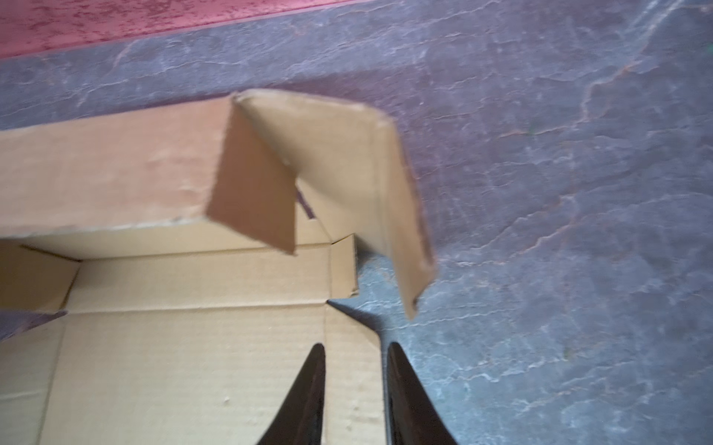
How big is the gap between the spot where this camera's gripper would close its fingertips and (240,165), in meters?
0.080

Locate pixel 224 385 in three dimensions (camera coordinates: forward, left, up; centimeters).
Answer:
(21.5, 11.0, -13.6)

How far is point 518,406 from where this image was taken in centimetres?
18.7

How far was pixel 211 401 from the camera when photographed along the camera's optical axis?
213 millimetres

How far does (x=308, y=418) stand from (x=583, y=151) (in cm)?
29.3

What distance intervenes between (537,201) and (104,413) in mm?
423

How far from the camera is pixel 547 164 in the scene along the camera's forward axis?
8.97 inches

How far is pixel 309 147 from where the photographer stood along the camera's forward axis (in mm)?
113

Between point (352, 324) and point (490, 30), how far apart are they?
1.043ft

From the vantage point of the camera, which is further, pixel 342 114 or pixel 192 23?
pixel 192 23

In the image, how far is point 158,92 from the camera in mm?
314

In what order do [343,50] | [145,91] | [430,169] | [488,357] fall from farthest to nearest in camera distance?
[145,91] → [343,50] → [430,169] → [488,357]

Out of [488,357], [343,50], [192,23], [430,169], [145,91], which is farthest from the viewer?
[192,23]

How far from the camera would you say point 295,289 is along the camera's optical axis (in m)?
0.228

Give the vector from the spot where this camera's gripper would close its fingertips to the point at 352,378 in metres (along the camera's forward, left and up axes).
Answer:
(0.106, -0.002, -0.071)

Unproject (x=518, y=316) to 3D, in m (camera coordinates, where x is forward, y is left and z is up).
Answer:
(0.202, -0.135, -0.076)

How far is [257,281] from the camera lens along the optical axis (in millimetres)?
235

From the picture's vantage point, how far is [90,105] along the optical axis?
1.064 ft

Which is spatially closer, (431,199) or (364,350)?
(364,350)

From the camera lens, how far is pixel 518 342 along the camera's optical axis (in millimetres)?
197

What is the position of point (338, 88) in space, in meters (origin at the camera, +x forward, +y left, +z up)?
(0.279, 0.015, 0.133)

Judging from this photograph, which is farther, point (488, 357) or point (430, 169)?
point (430, 169)

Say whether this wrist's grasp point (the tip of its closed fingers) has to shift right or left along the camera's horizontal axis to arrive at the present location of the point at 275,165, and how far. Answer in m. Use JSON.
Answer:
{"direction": "left", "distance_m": 0.035}

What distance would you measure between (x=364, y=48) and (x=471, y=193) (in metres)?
0.195

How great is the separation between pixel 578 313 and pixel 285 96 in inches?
10.02

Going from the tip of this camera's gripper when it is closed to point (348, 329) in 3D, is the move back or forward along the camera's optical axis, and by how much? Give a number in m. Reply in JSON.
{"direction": "forward", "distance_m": 0.117}
